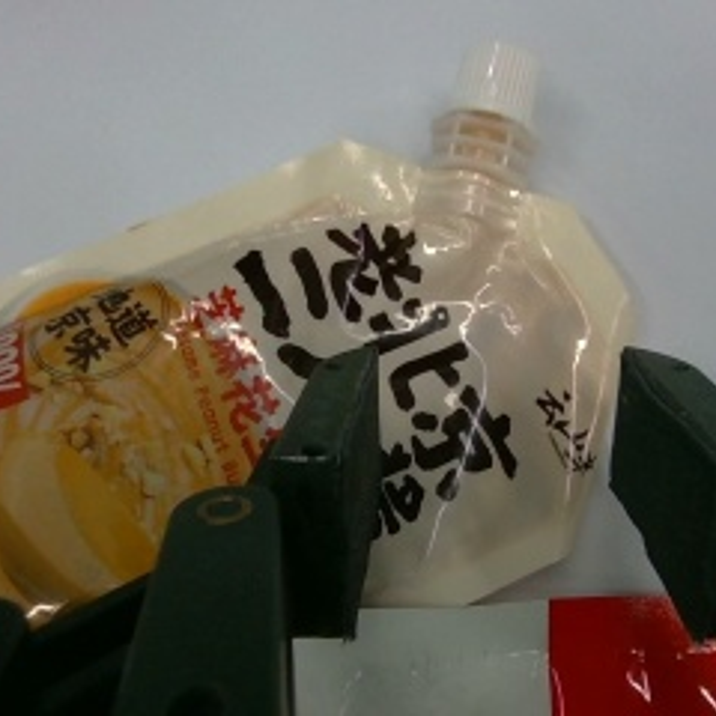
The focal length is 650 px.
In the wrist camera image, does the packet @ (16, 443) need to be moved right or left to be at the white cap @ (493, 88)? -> right
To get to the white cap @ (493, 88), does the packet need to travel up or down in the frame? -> up
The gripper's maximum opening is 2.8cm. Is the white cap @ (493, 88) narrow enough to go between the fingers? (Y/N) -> Y
